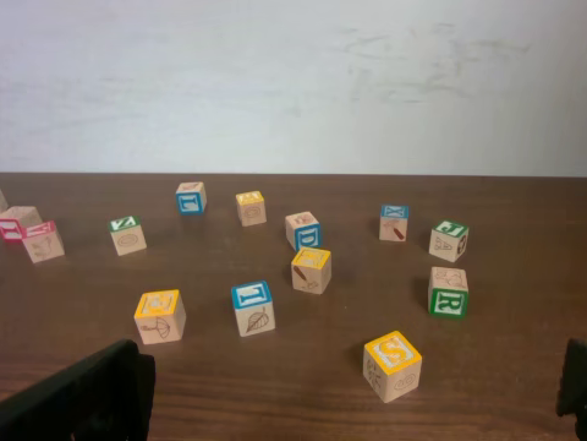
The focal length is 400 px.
How far sideways must you move the gripper to be aligned with the green R-sided cube at pixel (446,294)? No need to be exact. Reply in plain English.
Answer: The left/right gap between the gripper fingers and the green R-sided cube at pixel (446,294) measures 4 in to the right.
so is the W-sided cube at pixel (251,298) left of the tool tip or what
Return a boolean.
Answer: true
I'd like the distance from the camera to the green R-sided cube at pixel (446,294). No need to be exact. Reply in plain English.
Answer: Looking through the camera, the green R-sided cube at pixel (446,294) is about 13 in away.
What's the along-axis gap between the gripper tips and the W-sided cube at pixel (251,298)? No need to be exact. Reply in plain English.
Answer: Along the tool axis, the W-sided cube at pixel (251,298) sits beyond the tool tip by 8 in.
